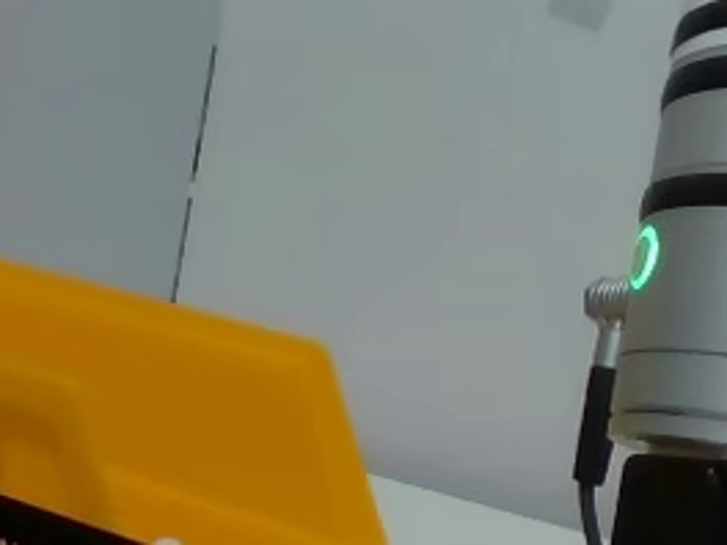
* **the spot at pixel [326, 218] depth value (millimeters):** 929
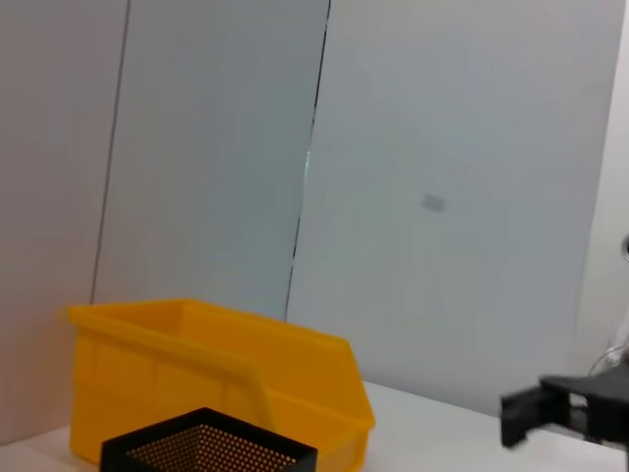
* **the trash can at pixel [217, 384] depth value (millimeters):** 408
